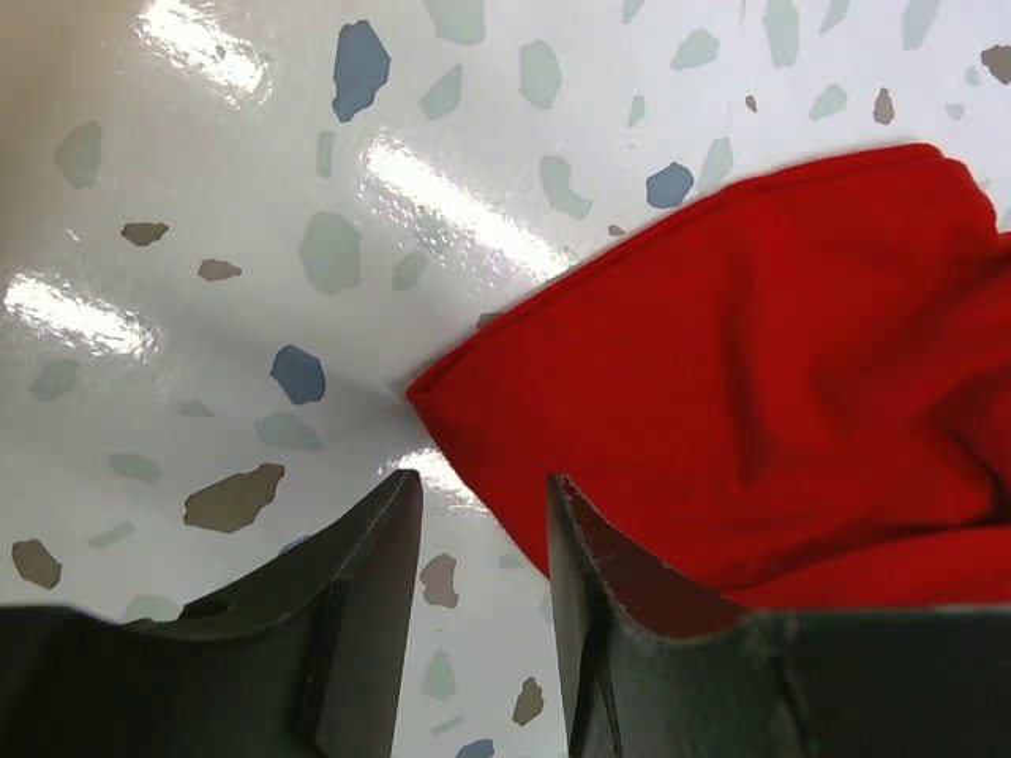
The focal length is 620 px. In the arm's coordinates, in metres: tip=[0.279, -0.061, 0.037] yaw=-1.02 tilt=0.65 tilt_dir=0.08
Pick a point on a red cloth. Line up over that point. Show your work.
Red cloth: at (770, 382)
Where the gripper would land: (454, 448)
Error right in the picture ≈ 0.107 m
Error up in the picture ≈ 0.010 m
Picture right, in the arm's axes = (cos(yaw), sin(yaw)) = (cos(-1.02), sin(-1.02)) = (0.523, -0.852)
Picture up, in the arm's axes = (-sin(yaw), cos(yaw)) = (0.852, 0.523)
Move = error right * picture right + error up * picture up = 0.107 * (0.523, -0.852) + 0.010 * (0.852, 0.523) = (0.064, -0.086) m
Target = tip + move = (0.279, -0.061) + (0.064, -0.086) = (0.343, -0.147) m
Distance to move = sqrt(0.064^2 + (-0.086)^2) = 0.107 m
Already lined up (within 0.02 m)? 0.107 >= 0.02, so no
